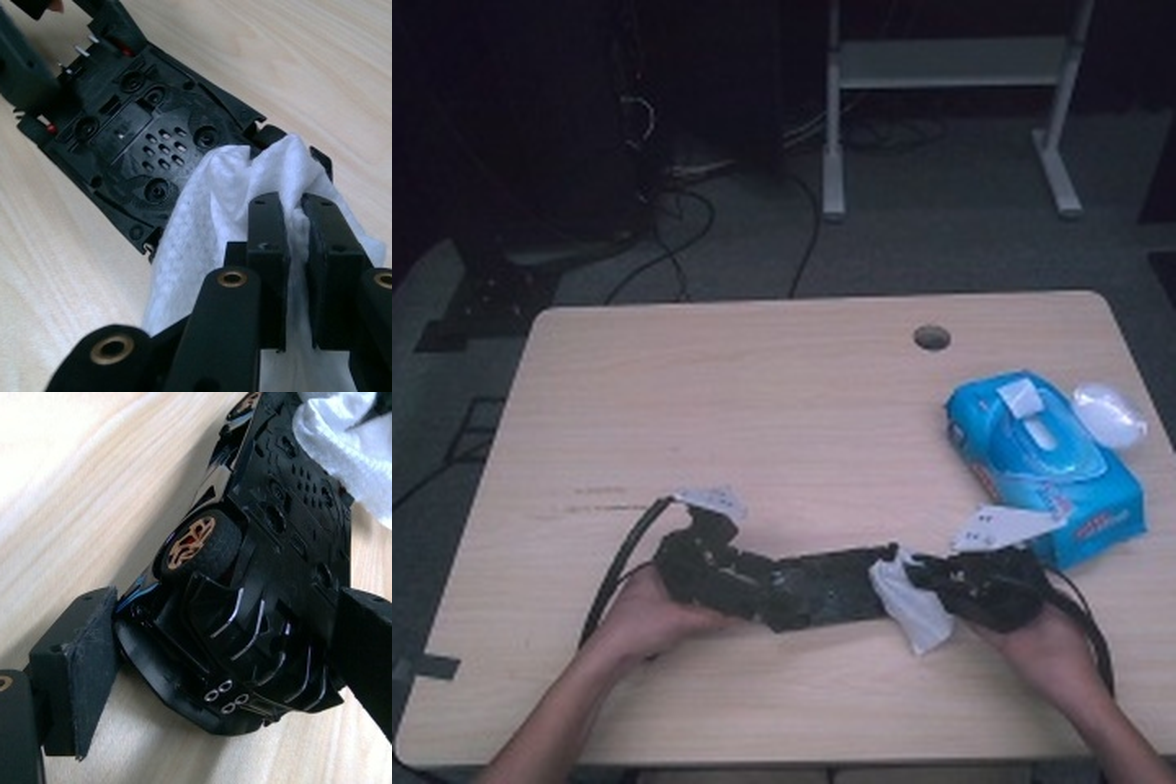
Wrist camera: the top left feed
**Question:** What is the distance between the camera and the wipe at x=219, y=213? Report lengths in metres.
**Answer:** about 0.10 m

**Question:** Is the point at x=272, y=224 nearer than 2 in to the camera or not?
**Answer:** no

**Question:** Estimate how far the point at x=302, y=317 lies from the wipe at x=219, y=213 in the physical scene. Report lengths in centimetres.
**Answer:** about 3 cm

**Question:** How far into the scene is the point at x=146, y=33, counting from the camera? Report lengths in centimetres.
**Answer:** about 25 cm

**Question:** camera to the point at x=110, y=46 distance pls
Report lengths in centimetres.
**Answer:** about 17 cm

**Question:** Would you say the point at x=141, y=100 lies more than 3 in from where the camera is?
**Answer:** yes

